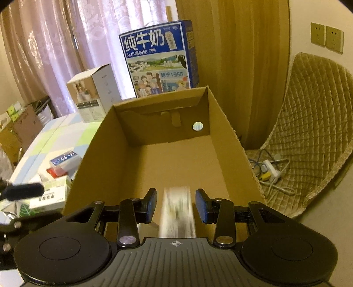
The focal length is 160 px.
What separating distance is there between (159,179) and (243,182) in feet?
0.614

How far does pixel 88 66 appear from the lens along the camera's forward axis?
1170 mm

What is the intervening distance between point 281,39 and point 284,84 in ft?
0.762

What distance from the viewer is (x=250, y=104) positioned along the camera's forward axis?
70.5cm

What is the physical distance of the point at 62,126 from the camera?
1.981ft

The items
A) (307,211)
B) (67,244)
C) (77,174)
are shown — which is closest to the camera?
(67,244)

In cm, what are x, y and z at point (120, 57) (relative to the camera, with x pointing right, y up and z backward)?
(-48.1, 82.8, -120.4)

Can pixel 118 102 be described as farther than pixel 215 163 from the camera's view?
Yes

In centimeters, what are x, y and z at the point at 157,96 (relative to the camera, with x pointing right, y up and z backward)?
(-3.8, 11.4, -32.0)

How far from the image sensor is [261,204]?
8.4cm

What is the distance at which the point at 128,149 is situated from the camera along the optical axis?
0.397 meters

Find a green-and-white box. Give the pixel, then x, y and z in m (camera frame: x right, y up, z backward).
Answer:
[51,192], at (-0.285, -0.090, -0.290)

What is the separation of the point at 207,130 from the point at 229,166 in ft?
0.531

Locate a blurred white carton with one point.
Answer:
[178,212]

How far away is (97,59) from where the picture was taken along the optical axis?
1.165 m

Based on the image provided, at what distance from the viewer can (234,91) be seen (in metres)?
0.662

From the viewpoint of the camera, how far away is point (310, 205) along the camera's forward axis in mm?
547

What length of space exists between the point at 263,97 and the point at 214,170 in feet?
1.916

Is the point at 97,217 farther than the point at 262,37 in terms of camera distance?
No
